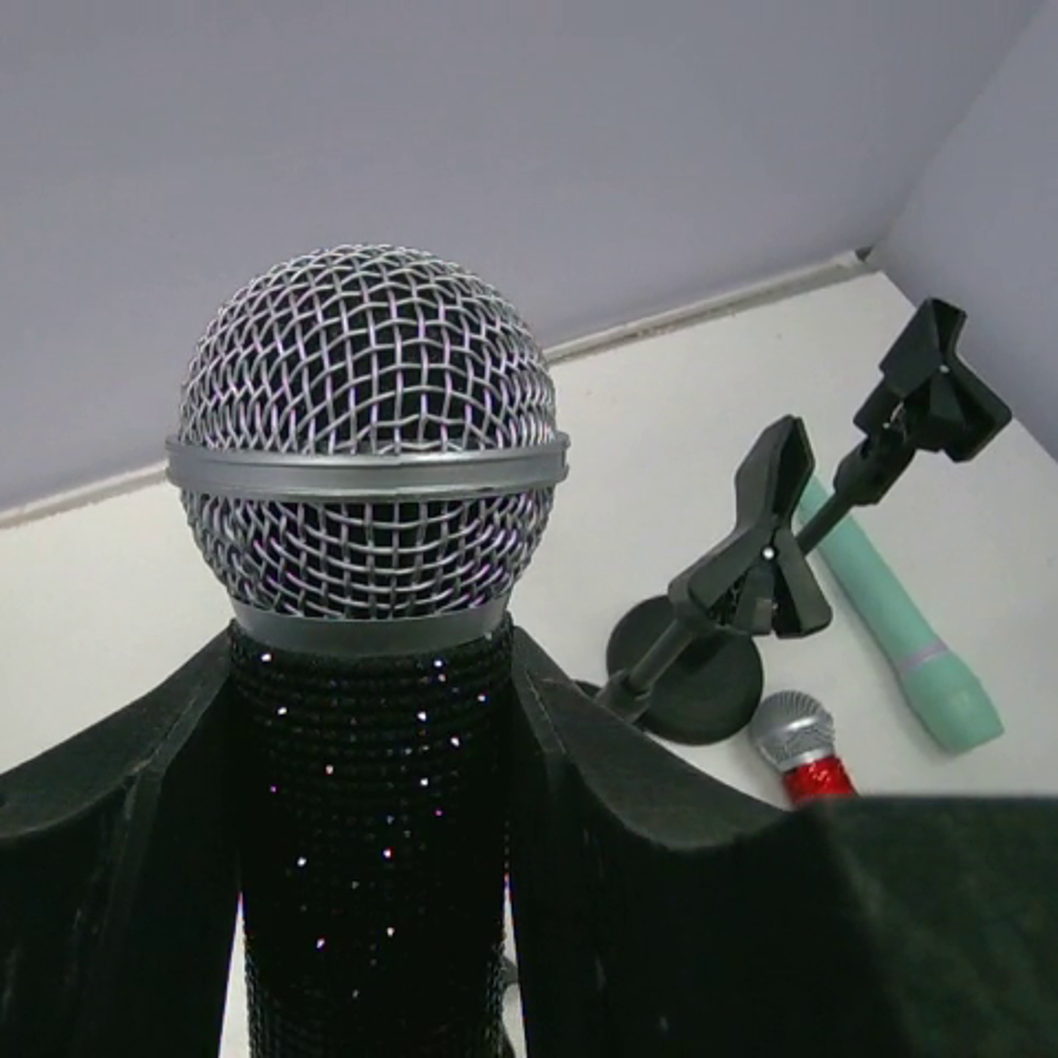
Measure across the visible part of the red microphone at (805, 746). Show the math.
True size ≈ 4.5 cm
Opposite edges: (764, 760), (834, 737)
Size in pixels = √((834 − 764)² + (760 − 737)²) = 74 px
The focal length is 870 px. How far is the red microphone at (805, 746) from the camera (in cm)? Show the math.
Depth = focal length × true size ÷ size in pixels = 870 × 4.5 ÷ 74 = 52.9 cm
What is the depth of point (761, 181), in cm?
69.8
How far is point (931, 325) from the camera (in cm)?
35.6
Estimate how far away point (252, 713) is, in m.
0.113
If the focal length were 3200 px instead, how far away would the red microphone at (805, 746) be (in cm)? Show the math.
Depth = focal length × true size ÷ size in pixels = 3200 × 4.5 ÷ 74 = 194.6 cm
